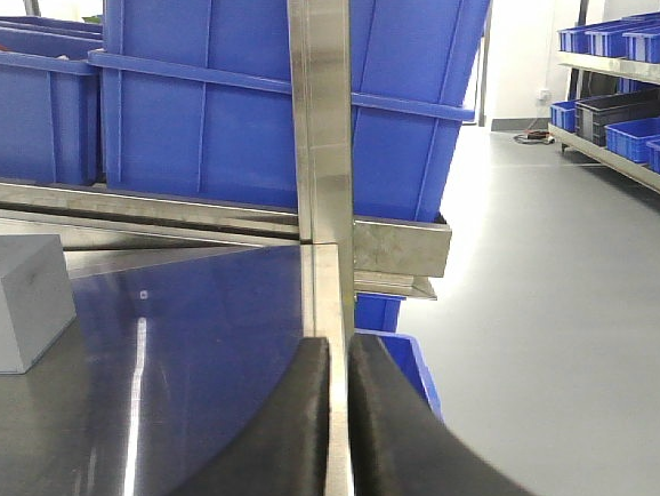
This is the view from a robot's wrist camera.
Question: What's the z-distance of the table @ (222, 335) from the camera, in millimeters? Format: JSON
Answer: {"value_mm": 481}

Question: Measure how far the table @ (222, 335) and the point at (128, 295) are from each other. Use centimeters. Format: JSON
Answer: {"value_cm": 13.1}

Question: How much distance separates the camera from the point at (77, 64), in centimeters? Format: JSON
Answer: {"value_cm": 67.7}

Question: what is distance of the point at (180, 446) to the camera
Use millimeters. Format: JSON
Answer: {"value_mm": 360}

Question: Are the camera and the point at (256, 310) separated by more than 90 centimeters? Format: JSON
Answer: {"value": false}

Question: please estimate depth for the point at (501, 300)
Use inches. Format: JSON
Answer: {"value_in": 88.8}

